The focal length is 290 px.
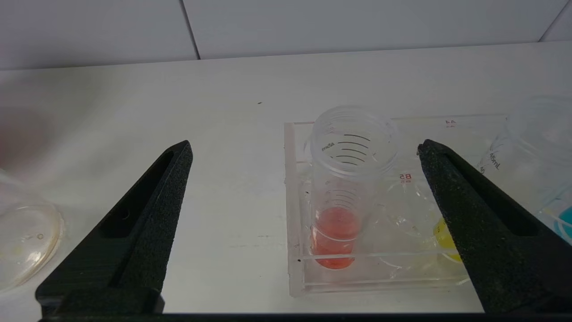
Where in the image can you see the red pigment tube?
(342, 192)

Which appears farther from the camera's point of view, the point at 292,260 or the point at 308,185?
the point at 308,185

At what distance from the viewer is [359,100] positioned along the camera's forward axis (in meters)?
0.290

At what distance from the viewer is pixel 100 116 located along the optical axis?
0.956 ft

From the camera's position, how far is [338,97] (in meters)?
0.295

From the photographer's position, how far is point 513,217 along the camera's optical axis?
0.259 feet

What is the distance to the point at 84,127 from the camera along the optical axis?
0.931 feet

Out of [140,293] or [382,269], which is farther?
[382,269]

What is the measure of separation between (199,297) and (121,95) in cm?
23.1

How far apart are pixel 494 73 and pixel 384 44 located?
119 millimetres

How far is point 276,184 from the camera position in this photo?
0.781 ft

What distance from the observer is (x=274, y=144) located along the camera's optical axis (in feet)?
0.861

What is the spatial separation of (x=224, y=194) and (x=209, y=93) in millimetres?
125

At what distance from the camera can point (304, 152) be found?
256 mm

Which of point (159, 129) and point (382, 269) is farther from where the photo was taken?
point (159, 129)

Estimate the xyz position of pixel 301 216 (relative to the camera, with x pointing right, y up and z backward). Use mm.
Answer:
(14, -44, -218)

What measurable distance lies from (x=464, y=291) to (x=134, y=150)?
0.932ft

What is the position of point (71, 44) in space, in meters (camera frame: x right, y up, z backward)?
(-0.239, 0.128, -0.321)

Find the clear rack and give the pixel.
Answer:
[294, 250]
